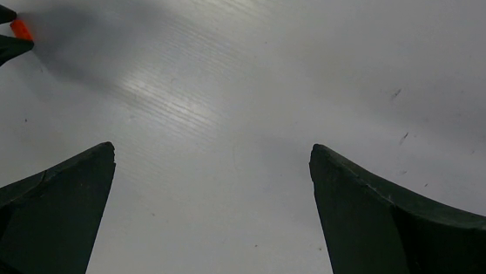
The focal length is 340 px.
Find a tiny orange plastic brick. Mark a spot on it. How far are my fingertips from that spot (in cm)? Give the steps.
Where the fingertips would meet: at (210, 151), depth ≈ 14.9 cm
Tiny orange plastic brick: at (19, 28), depth ≈ 33.7 cm
Ahead = object depth − fingertip depth = 33.7 − 14.9 = 18.8 cm
Right of the fingertips ≈ -19.7 cm
Down from the fingertips ≈ -9.8 cm
Total distance = √(ahead² + right² + down²) = √(18.8² + (-19.7)² + (-9.8)²) = 28.9 cm
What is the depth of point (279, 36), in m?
0.282
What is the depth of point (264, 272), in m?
0.326
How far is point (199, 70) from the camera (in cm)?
30.4
